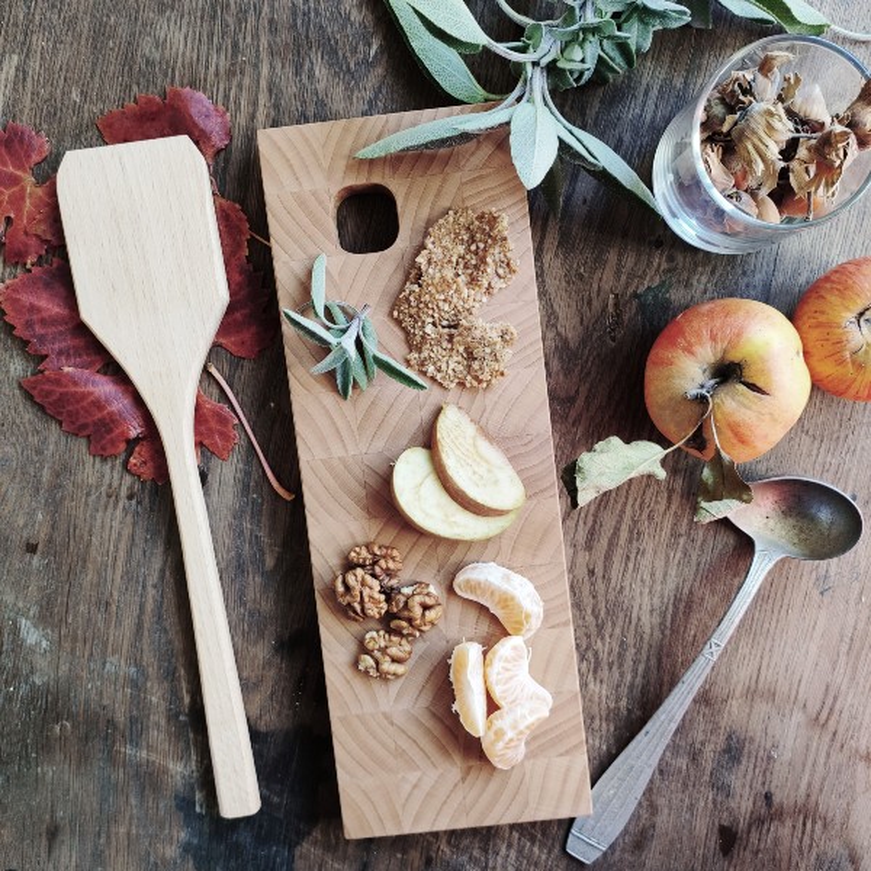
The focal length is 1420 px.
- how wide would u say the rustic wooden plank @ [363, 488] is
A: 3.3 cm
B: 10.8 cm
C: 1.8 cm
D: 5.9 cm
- B: 10.8 cm
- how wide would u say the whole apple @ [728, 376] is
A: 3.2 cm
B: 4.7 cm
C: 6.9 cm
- C: 6.9 cm
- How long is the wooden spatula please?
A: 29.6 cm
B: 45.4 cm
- A: 29.6 cm
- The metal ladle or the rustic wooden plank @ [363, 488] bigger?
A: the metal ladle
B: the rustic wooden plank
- B: the rustic wooden plank
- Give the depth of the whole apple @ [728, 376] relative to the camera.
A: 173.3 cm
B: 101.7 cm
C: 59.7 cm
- C: 59.7 cm
